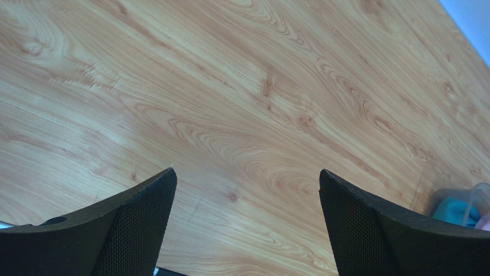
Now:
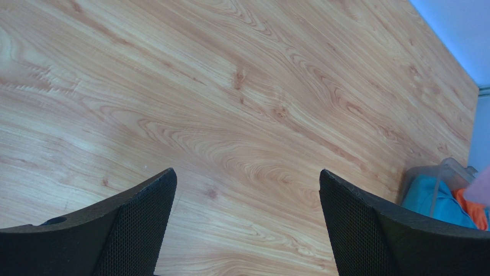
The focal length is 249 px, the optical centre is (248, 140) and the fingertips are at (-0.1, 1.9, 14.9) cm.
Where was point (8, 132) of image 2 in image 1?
[54, 122]
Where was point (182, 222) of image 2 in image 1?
[202, 222]
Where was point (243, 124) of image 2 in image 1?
[268, 130]
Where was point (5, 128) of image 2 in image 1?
[51, 118]
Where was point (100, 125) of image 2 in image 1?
[134, 122]
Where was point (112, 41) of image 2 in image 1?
[152, 43]
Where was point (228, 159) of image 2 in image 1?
[251, 164]
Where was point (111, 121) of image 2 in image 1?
[144, 119]
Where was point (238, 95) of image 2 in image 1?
[266, 102]
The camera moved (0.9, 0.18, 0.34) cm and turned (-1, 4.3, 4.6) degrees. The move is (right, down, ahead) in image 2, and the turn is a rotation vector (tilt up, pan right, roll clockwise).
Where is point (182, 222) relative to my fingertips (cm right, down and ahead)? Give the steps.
Match in image 1: (202, 222)
Lens distortion: small
With the camera's turn undone = (202, 222) rotated by (1, -4.3, -4.6) degrees = (189, 223)
Disparity in x = 189 - 182 = 7 px, too small to triangulate
Estimated depth ~ 32.6 cm
Right of the camera = (x - centre x) * depth / focal length = (182 - 248) * 32.6 / 249 = -8.6 cm
Down from the camera = (y - centre y) * depth / focal length = (222 - 140) * 32.6 / 249 = 10.7 cm
Offset = (right, down, depth) - fingertips = (-8.6, 10.7, 32.6) - (-0.1, 1.9, 14.9) = (-8.5, 8.8, 17.7) cm
Between the fingers? no
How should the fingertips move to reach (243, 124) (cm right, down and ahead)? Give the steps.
Match in image 1: (268, 130)
Lens distortion: small
With the camera's turn undone = (268, 130) rotated by (1, -4.3, -4.6) degrees = (248, 125)
Disparity in x = 248 - 243 = 5 px, too small to triangulate
Estimated depth ~ 37.3 cm
Right of the camera = (x - centre x) * depth / focal length = (243 - 248) * 37.3 / 249 = -0.7 cm
Down from the camera = (y - centre y) * depth / focal length = (124 - 140) * 37.3 / 249 = -2.4 cm
Offset = (right, down, depth) - fingertips = (-0.7, -2.4, 37.3) - (-0.1, 1.9, 14.9) = (-0.6, -4.3, 22.4) cm
Between the fingers? no
